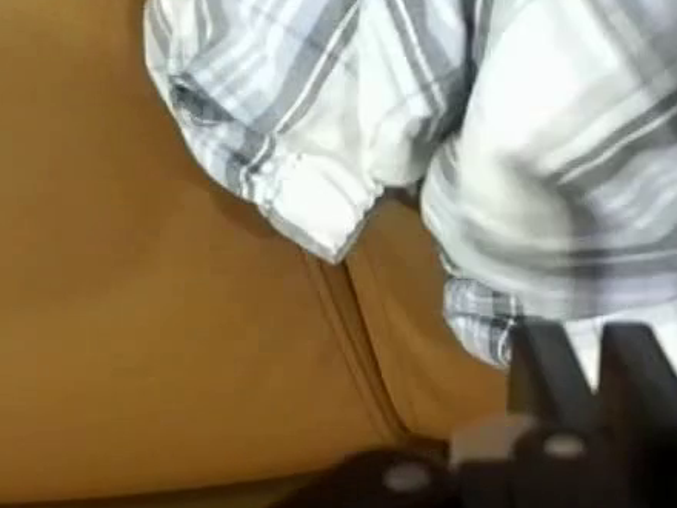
How far from the camera would you say pixel (136, 19) is? Tell me briefly.
Its depth is about 50.6 centimeters.
farther from camera: pixel (211, 116) or pixel (339, 302)? Tell me briefly.
That would be pixel (339, 302).
Need the camera-distance difference: pixel (13, 414) minus pixel (660, 120). Tell me briefly.
34.7 centimeters more distance.
Checking: how far is pixel (30, 222) from pixel (402, 401)? Tell me briefly.
About 21.7 centimeters, straight-line.
Quick one: depth of pixel (30, 222)? Tell me briefly.
About 58.2 centimeters.
Work out how far pixel (402, 401) is from the camera's viewpoint. Tell me briefly.
About 61.6 centimeters.
Tell me the distance between pixel (660, 120) and pixel (211, 116). Tell me briefly.
~17.6 centimeters
